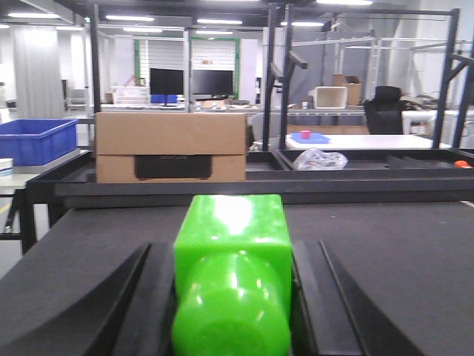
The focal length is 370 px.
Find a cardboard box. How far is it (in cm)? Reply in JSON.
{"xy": [144, 147], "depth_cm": 107.0}
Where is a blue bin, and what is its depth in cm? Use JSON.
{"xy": [32, 141], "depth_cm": 152.8}
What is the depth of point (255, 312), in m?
0.085
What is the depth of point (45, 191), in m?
1.417
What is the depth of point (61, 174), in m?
1.574
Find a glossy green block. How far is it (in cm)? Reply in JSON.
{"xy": [232, 246], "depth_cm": 9.7}
